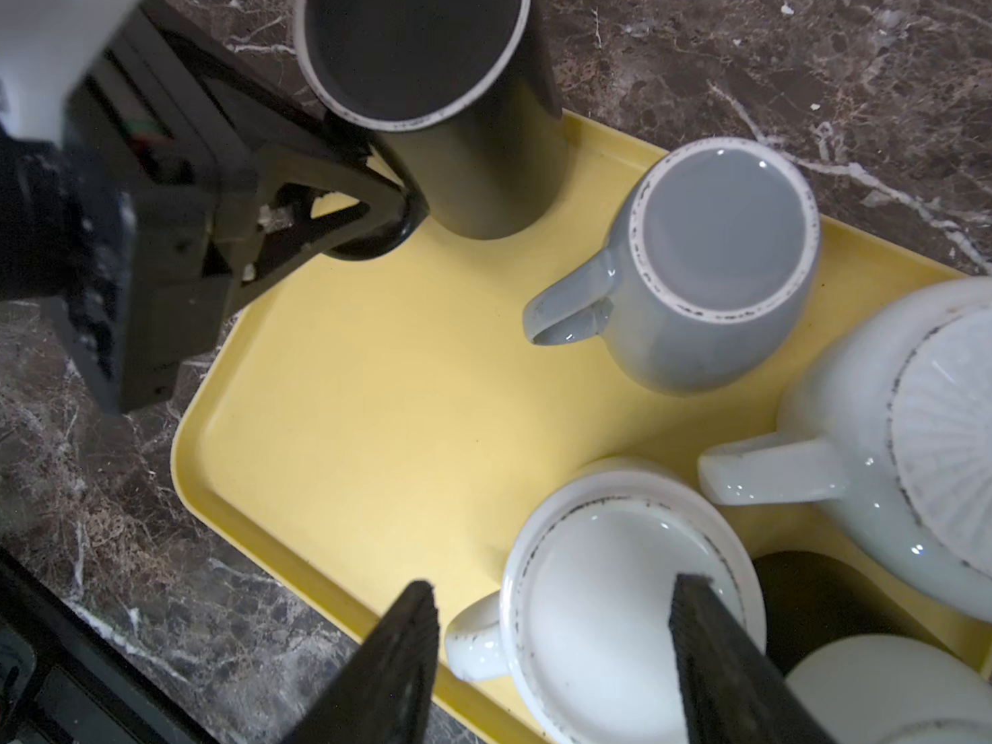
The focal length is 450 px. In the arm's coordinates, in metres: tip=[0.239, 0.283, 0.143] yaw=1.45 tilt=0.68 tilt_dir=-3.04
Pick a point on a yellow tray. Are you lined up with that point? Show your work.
Yellow tray: at (384, 427)
Where the gripper would land, going straight down: (578, 547)
Error right in the picture ≈ -0.112 m
Error up in the picture ≈ 0.038 m
Picture right, in the arm's axes = (cos(yaw), sin(yaw)) = (cos(1.45), sin(1.45)) = (0.121, 0.993)
Picture up, in the arm's axes = (-sin(yaw), cos(yaw)) = (-0.993, 0.121)
Move = error right * picture right + error up * picture up = -0.112 * (0.121, 0.993) + 0.038 * (-0.993, 0.121) = (-0.051, -0.107) m
Goal = tip + move = (0.239, 0.283) + (-0.051, -0.107) = (0.188, 0.176) m
Distance to move = sqrt((-0.051)^2 + (-0.107)^2) = 0.119 m
Lined up (within 0.02 m)? 0.119 >= 0.02, so no
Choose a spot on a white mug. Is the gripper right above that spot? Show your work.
White mug: at (990, 436)
Where the gripper would land, going straight down: (578, 547)
Error right in the picture ≈ 0.115 m
Error up in the picture ≈ 0.031 m
Picture right, in the arm's axes = (cos(yaw), sin(yaw)) = (cos(1.45), sin(1.45)) = (0.121, 0.993)
Picture up, in the arm's axes = (-sin(yaw), cos(yaw)) = (-0.993, 0.121)
Move = error right * picture right + error up * picture up = 0.115 * (0.121, 0.993) + 0.031 * (-0.993, 0.121) = (-0.017, 0.118) m
Goal = tip + move = (0.239, 0.283) + (-0.017, 0.118) = (0.222, 0.401) m
Distance to move = sqrt((-0.017)^2 + 0.118^2) = 0.119 m
Lined up (within 0.02 m)? 0.119 >= 0.02, so no
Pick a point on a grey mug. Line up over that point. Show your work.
Grey mug: at (689, 293)
Where the gripper would land, going straight down: (578, 547)
Error right in the picture ≈ 0.036 m
Error up in the picture ≈ 0.069 m
Picture right, in the arm's axes = (cos(yaw), sin(yaw)) = (cos(1.45), sin(1.45)) = (0.121, 0.993)
Picture up, in the arm's axes = (-sin(yaw), cos(yaw)) = (-0.993, 0.121)
Move = error right * picture right + error up * picture up = 0.036 * (0.121, 0.993) + 0.069 * (-0.993, 0.121) = (-0.064, 0.044) m
Goal = tip + move = (0.239, 0.283) + (-0.064, 0.044) = (0.175, 0.327) m
Distance to move = sqrt((-0.064)^2 + 0.044^2) = 0.078 m
Lined up before moving (within 0.02 m)? 0.078 >= 0.02, so no
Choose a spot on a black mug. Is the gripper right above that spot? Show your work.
Black mug: at (419, 43)
Where the gripper would land, going straight down: (578, 547)
Error right in the picture ≈ -0.046 m
Error up in the picture ≈ 0.150 m
Picture right, in the arm's axes = (cos(yaw), sin(yaw)) = (cos(1.45), sin(1.45)) = (0.121, 0.993)
Picture up, in the arm's axes = (-sin(yaw), cos(yaw)) = (-0.993, 0.121)
Move = error right * picture right + error up * picture up = -0.046 * (0.121, 0.993) + 0.150 * (-0.993, 0.121) = (-0.155, -0.028) m
Goal = tip + move = (0.239, 0.283) + (-0.155, -0.028) = (0.084, 0.255) m
Distance to move = sqrt((-0.155)^2 + (-0.028)^2) = 0.158 m
Lined up (within 0.02 m)? 0.158 >= 0.02, so no
